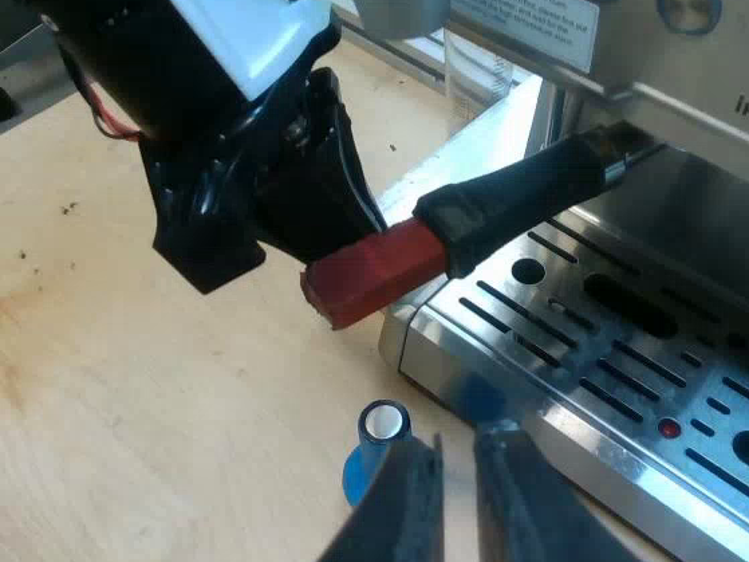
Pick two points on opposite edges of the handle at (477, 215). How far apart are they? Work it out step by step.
Actual size ≈ 2.7 cm
Opposite edges: (458, 183), (498, 248)
Apparent size = √((498 − 458)² + (248 − 183)²) = 76 px
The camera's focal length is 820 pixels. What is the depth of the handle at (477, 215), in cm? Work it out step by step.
Depth = focal length × actual size ÷ apparent size = 820 × 2.7 ÷ 76 = 29.1 cm
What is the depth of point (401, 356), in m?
0.455
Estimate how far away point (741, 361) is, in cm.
42.1
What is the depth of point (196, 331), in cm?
49.8
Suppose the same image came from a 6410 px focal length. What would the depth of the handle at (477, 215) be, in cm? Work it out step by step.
Depth = focal length × actual size ÷ apparent size = 6410 × 2.7 ÷ 76 = 227.7 cm
